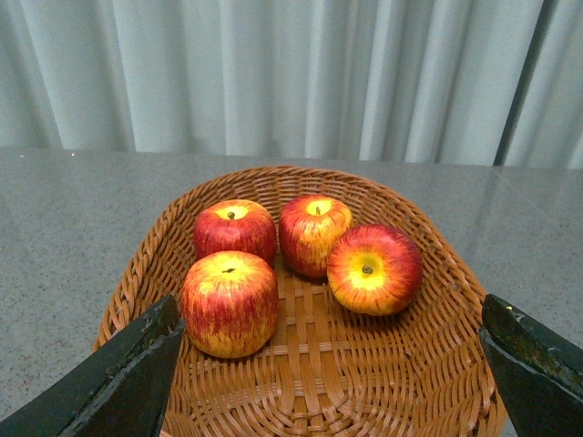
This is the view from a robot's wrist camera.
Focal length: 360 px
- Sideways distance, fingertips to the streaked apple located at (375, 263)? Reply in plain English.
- It's 5.2cm to the right.
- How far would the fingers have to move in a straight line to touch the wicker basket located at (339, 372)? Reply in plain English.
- My estimate: 17.2cm.
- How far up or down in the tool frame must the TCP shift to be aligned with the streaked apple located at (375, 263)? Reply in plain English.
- Move the gripper 8.5cm down.
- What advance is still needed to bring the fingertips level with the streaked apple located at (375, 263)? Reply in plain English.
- The streaked apple located at (375, 263): 13.3cm.
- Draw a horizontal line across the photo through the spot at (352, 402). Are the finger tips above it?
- Yes.
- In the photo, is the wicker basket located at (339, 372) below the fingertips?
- Yes.
